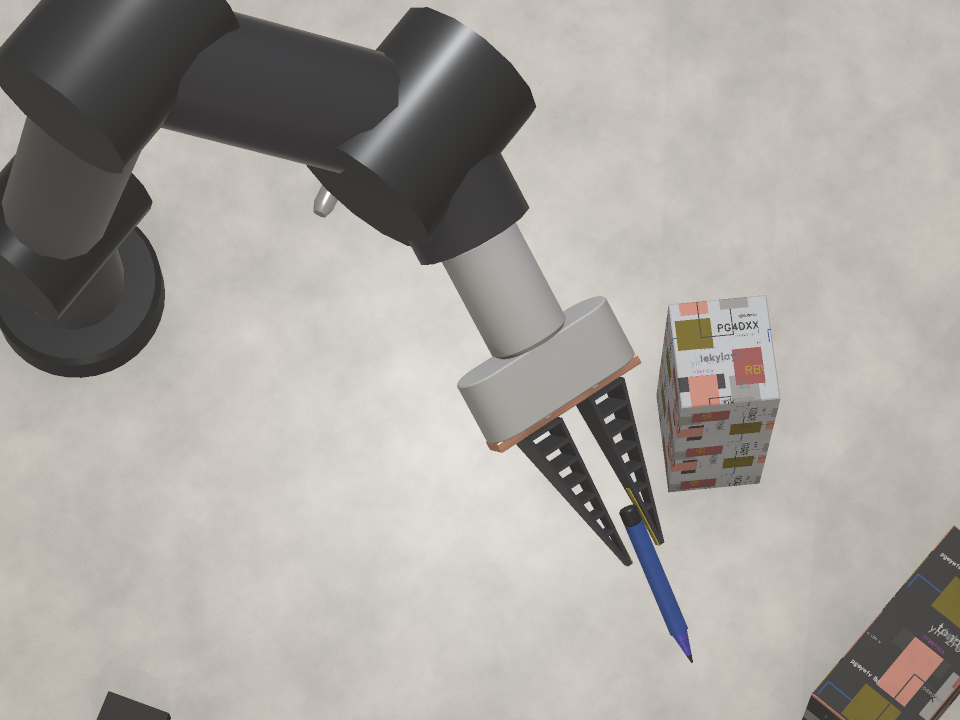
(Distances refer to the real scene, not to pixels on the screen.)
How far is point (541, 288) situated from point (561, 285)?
0.48 metres

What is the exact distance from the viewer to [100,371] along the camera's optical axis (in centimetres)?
232.3

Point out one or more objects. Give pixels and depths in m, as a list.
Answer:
- marker [656,577]: 1.923 m

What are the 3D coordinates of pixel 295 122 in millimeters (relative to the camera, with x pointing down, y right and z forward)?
(-130, -101, 1791)

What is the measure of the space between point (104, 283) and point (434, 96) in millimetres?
512

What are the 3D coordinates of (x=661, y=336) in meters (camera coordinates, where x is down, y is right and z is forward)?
(-0.017, 0.130, 2.339)

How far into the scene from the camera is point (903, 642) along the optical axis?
2167 millimetres

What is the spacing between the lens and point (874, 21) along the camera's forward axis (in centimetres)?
241.9

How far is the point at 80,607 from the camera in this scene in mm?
2276

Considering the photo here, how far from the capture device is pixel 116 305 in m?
2.31

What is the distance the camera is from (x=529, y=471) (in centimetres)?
230.6

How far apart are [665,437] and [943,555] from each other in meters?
0.22

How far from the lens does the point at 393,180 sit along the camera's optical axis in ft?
5.91

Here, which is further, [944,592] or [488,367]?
[944,592]

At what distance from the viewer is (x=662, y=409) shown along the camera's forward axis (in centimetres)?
228.0

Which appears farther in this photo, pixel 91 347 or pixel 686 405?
pixel 91 347

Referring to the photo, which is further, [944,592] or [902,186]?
[902,186]

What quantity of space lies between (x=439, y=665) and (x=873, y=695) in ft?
1.01
